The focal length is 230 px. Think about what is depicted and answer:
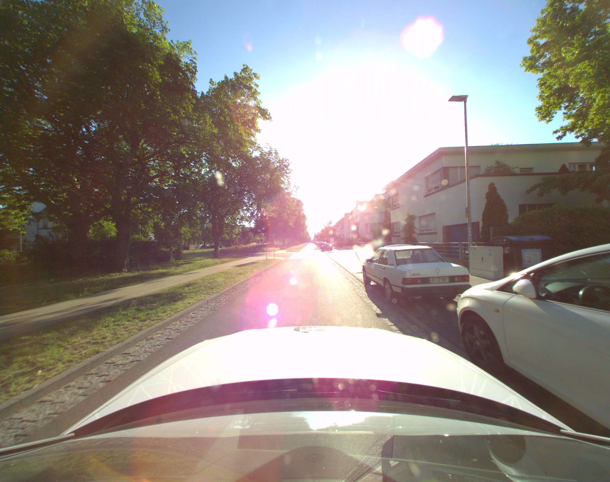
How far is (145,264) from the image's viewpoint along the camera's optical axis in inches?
545

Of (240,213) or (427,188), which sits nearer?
(427,188)

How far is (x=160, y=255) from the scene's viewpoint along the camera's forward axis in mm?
15844

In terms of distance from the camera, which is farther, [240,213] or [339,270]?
[240,213]

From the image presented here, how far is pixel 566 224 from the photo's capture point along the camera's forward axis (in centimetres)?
809

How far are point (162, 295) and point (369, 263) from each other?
640 centimetres

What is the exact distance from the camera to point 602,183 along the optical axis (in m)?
9.07

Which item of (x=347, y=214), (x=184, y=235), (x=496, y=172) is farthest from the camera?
(x=347, y=214)

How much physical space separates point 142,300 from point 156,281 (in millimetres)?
3043

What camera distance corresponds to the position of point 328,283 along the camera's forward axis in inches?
335

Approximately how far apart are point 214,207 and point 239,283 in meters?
11.5

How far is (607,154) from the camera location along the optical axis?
10.2 metres

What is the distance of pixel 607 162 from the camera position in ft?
33.9

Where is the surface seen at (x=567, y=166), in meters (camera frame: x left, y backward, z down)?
(-18.16, -16.04, -5.07)

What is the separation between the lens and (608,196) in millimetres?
9503

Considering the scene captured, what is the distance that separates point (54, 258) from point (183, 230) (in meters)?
46.8

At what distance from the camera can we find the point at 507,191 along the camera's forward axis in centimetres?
1293

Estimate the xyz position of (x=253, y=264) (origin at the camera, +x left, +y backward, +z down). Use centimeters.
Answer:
(383, -1579, 171)

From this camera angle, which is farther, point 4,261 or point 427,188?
point 427,188

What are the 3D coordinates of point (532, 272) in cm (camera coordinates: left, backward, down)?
(-207, -212, 30)

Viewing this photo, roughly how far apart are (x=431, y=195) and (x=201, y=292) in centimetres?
1752

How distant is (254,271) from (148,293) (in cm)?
576

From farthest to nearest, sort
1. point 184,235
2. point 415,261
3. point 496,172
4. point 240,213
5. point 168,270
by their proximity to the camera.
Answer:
point 184,235 → point 240,213 → point 496,172 → point 168,270 → point 415,261
